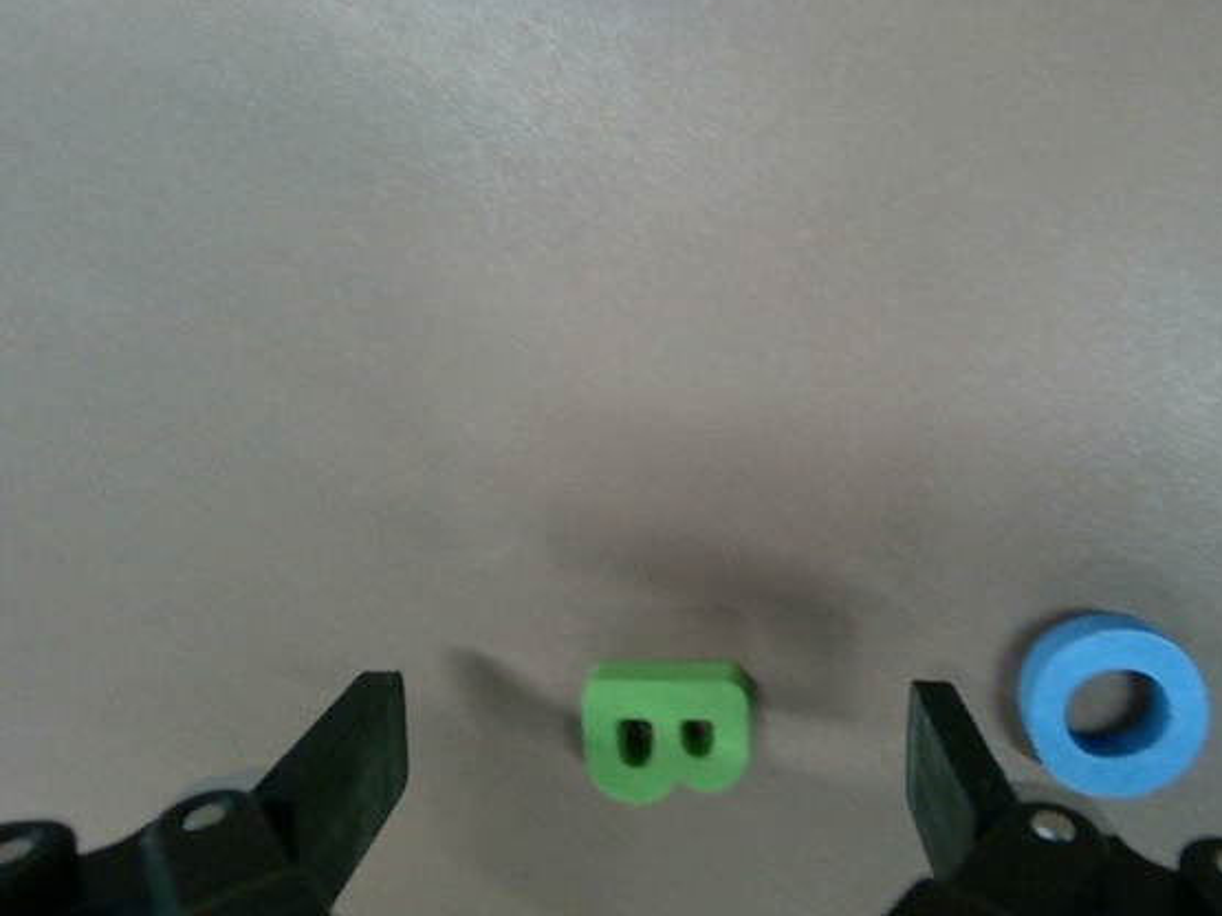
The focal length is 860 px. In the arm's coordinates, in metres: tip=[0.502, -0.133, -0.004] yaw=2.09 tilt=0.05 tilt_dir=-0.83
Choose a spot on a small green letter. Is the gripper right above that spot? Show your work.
Small green letter: at (663, 723)
Spot straight below the gripper: (657, 719)
Error right in the image ≈ 0.002 m
Error up in the image ≈ 0.002 m
Image right, in the arm's axes = (cos(yaw), sin(yaw)) = (cos(2.09), sin(2.09)) = (-0.496, 0.868)
Image up, in the arm's axes = (-sin(yaw), cos(yaw)) = (-0.868, -0.496)
Move = error right * image right + error up * image up = 0.002 * (-0.496, 0.868) + 0.002 * (-0.868, -0.496) = (-0.003, 0.001) m
Goal = tip + move = (0.502, -0.133) + (-0.003, 0.001) = (0.499, -0.132) m
Length of the move = sqrt((-0.003)^2 + 0.001^2) = 0.003 m
Lined up (within 0.02 m)? 0.003 < 0.02, so yes
